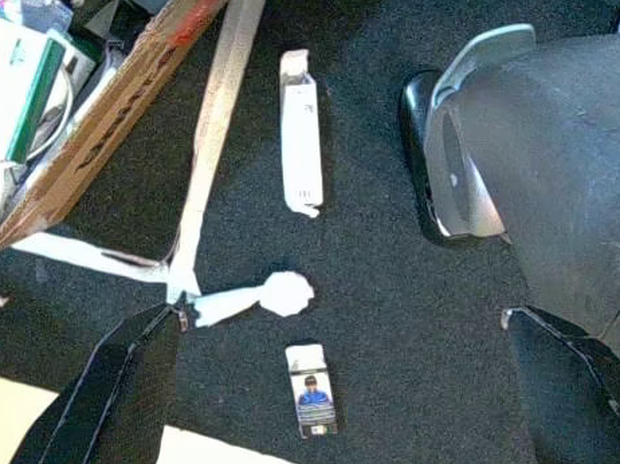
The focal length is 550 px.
Seen from the camera, the point at (391, 145) lies at a depth of 61 centimeters.
Relative to the camera, the point at (43, 129) sits at a depth of 48 centimeters.
The distance between the lens and the point at (224, 66) is 58 centimeters.
In this photo, of the point at (460, 87) and the point at (346, 165), the one closer to the camera is the point at (460, 87).
Seen from the camera, the point at (248, 48) lies at a depth of 58 centimeters.
